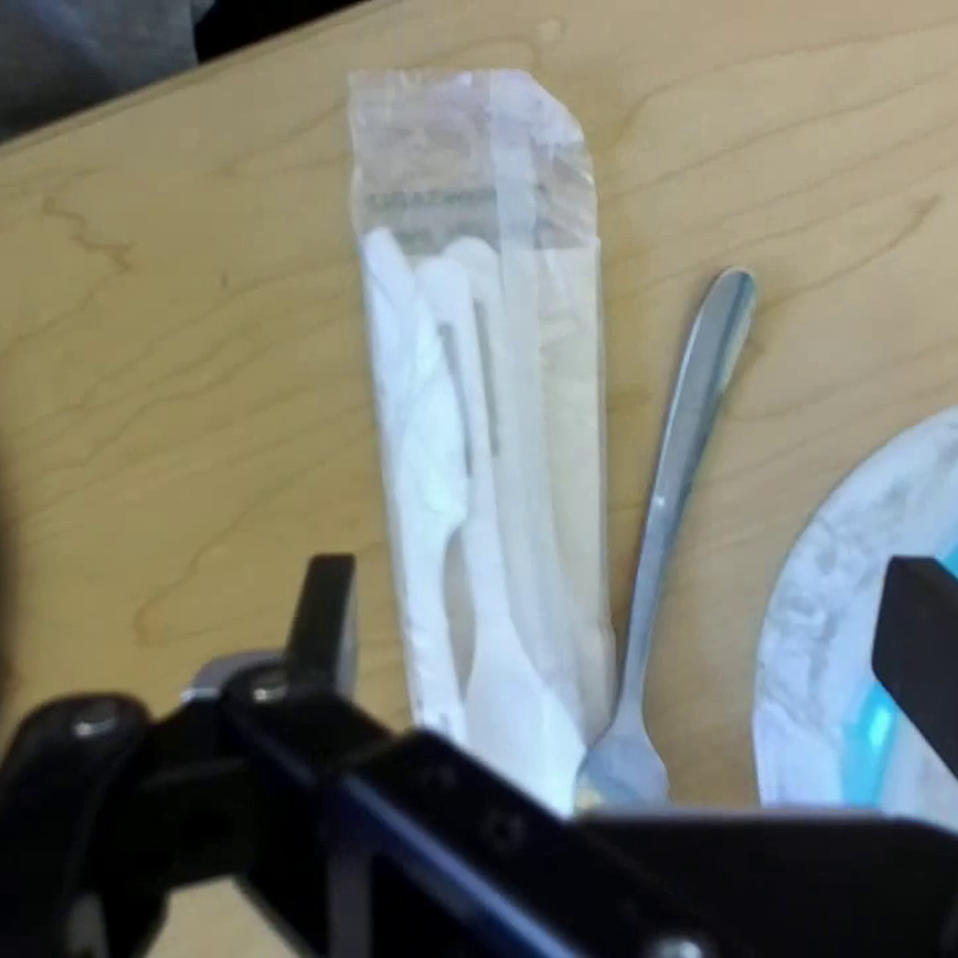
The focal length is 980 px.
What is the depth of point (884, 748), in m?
0.18
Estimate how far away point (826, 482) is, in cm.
25.2
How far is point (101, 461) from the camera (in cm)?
23.1
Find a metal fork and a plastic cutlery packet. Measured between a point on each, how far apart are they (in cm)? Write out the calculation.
Metal fork: at (622, 773), depth ≈ 25.5 cm
Plastic cutlery packet: at (474, 188), depth ≈ 22.4 cm
Difference across the image ≈ 14.9 cm
Depth difference = 25.5 − 22.4 = 3.1 cm
Total distance = √(difference across the image² + depth difference²) = √(14.9² + 3.1²) = 15.2 cm
